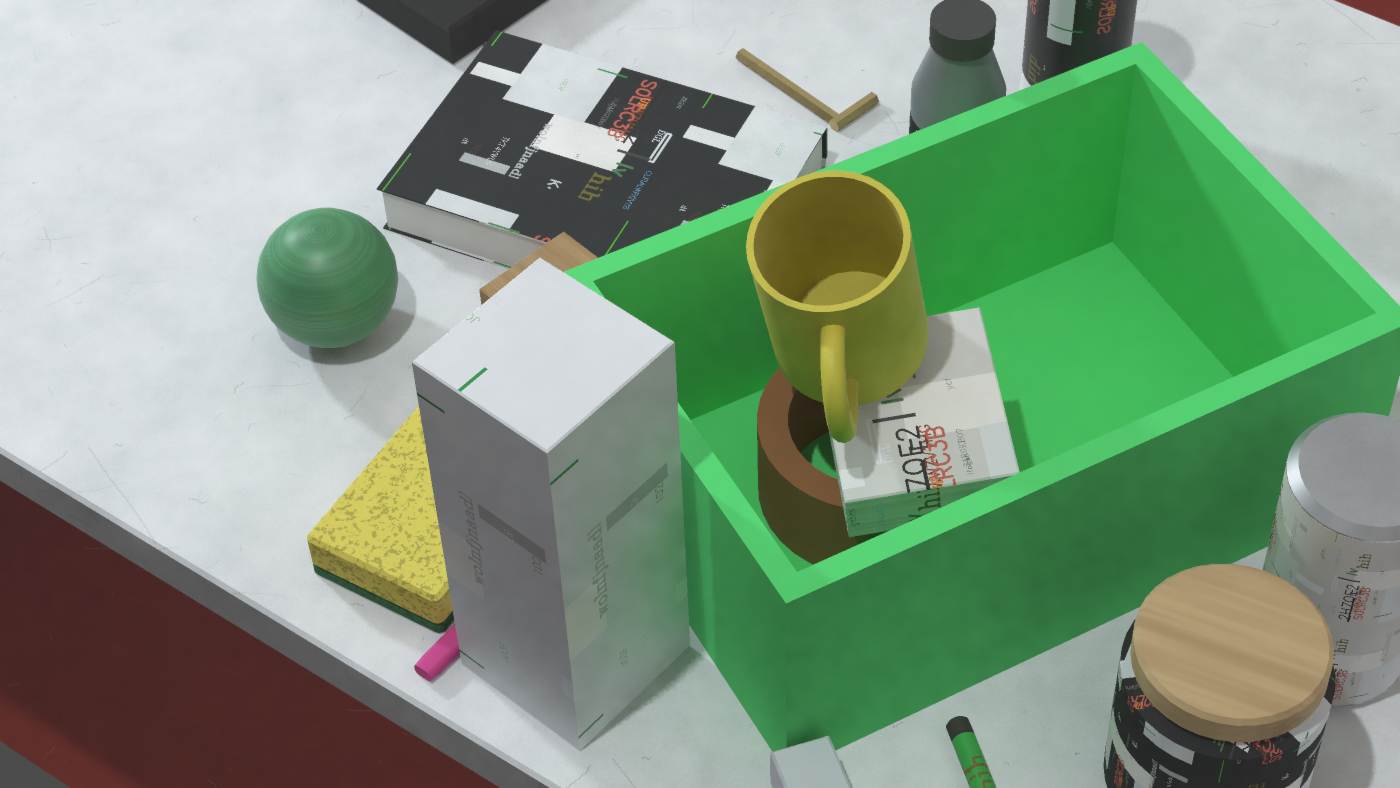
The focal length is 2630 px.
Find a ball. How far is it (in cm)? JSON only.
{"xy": [327, 278], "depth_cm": 121.8}
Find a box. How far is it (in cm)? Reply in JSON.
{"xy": [558, 497], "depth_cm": 98.6}
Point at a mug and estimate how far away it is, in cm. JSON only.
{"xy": [834, 263], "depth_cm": 114.6}
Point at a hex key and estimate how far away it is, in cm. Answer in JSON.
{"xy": [805, 96], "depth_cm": 136.4}
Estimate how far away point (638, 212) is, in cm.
128.1
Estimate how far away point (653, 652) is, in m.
1.12
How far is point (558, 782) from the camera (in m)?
1.10
